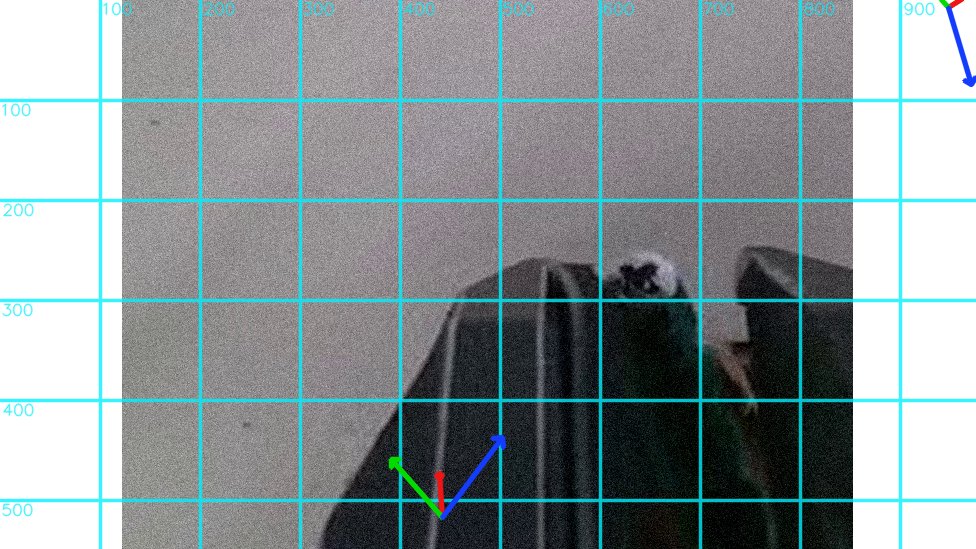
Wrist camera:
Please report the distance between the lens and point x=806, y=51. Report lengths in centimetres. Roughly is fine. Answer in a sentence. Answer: In this image, the depth of point x=806, y=51 is roughly 13 cm.
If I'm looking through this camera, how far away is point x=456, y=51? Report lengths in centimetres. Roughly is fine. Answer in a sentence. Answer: From the viewpoint of this photo, point x=456, y=51 is 13 cm away.
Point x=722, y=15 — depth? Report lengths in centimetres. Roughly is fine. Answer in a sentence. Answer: Point x=722, y=15 sits 13 cm from the camera.
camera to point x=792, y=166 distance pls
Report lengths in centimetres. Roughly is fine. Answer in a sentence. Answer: Point x=792, y=166 has a depth from the camera of 12 cm.
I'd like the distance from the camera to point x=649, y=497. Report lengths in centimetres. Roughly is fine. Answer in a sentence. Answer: The camera's distance to point x=649, y=497 comes out to 9 cm.
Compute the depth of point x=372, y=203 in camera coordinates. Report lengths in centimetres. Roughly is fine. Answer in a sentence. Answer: Measured from the camera, point x=372, y=203 is 12 cm away.
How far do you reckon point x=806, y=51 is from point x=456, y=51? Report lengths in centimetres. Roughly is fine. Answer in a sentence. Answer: Point x=806, y=51 and point x=456, y=51 sit about 4 cm from each other.
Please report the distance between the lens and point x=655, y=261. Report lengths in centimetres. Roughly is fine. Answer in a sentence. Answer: In camera coordinates, point x=655, y=261 has a depth of 11 cm.
